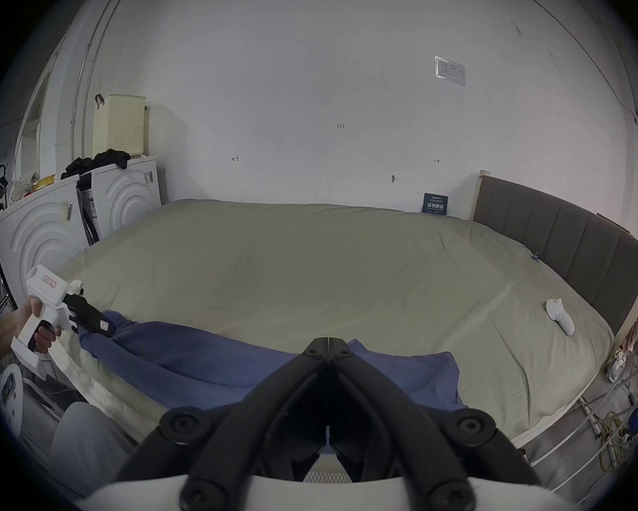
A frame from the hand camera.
Input: How far is point (329, 192) from me, looking through this camera? (Unit: cm)
Output: 120.3
Input: Estimate depth: point (420, 114). (Unit: cm)
Output: 93.9
Input: Am I right that point (469, 331) is closer to the camera than point (172, 135), or not? (Y/N)
Output: Y
Input: Given 60 centimetres, is point (459, 163) nearer the camera than that? (Y/N)
Output: N
Input: Find the depth of point (448, 181). (Unit: cm)
Output: 109.9
Input: Find the real distance, not the image one, between point (459, 163) and point (469, 331). (Unit: cm)
Output: 118.4
Input: Tell me the distance from the viewpoint to point (190, 160). (Unit: cm)
Output: 115.8
Input: distance point (420, 114) and point (329, 192)
(Unit: cm)
Output: 74.6
